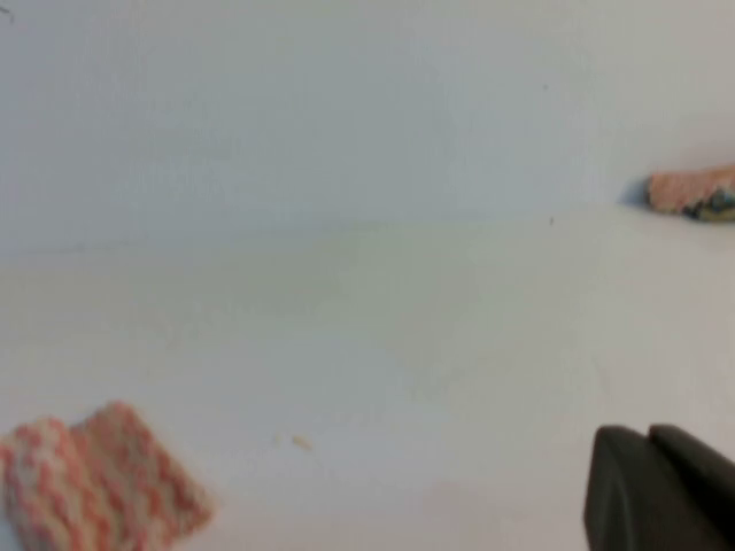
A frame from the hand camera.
The camera depth at pixel x=613, y=193 is sixty centimetres.
The distance between the camera and pixel x=214, y=82 comes out to fifty centimetres.
Pixel x=613, y=193 and pixel x=337, y=160 are twenty-four centimetres apart.
Seen from the camera, pixel x=173, y=87 lies at a depth of fifty centimetres.
From pixel x=319, y=134 to pixel x=124, y=229 it is seventeen centimetres.
